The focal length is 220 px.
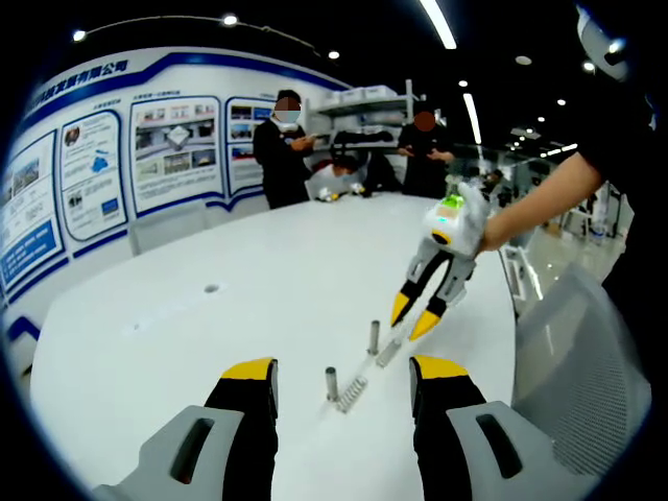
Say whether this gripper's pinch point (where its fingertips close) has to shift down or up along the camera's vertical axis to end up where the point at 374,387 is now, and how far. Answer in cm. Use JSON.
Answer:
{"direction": "down", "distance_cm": 10.7}

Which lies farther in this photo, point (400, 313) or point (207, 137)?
point (207, 137)

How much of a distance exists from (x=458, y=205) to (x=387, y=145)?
2.284 metres

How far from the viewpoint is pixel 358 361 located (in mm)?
281

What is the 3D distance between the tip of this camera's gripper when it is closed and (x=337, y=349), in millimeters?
205

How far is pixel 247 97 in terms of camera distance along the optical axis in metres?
1.813

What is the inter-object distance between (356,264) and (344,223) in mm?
391

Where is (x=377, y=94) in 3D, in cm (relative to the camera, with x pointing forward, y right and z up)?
(208.6, 44.7, 191.1)

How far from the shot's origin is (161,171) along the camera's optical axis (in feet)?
4.533

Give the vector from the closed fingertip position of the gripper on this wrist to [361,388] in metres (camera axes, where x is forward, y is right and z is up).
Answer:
(0.124, 0.024, -0.107)

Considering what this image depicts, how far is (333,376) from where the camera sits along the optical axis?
20.2 centimetres

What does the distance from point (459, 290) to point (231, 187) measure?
7.703 feet

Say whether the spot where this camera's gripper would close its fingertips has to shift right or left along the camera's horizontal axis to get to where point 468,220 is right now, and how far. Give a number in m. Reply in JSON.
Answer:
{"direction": "right", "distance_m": 0.136}

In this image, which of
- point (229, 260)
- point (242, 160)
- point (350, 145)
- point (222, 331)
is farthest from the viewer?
point (350, 145)

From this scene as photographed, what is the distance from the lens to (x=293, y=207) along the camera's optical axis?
4.242 ft

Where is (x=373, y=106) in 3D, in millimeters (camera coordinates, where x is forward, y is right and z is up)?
(2279, 418, 1850)

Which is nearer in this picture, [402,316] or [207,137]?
[402,316]

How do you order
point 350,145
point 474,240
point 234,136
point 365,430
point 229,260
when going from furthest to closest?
point 350,145 > point 234,136 > point 229,260 > point 474,240 > point 365,430

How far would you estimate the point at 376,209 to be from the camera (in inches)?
46.40

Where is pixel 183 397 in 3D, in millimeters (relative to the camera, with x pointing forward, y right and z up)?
(195, -209, -189)

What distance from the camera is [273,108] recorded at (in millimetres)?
2112

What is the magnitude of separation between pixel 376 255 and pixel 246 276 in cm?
34.9

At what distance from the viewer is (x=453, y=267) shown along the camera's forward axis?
25.6 centimetres

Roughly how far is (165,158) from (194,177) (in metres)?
0.380

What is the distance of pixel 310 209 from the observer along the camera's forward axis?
1212 millimetres

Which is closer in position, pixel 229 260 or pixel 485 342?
pixel 485 342

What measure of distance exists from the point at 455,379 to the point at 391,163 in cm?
262.0
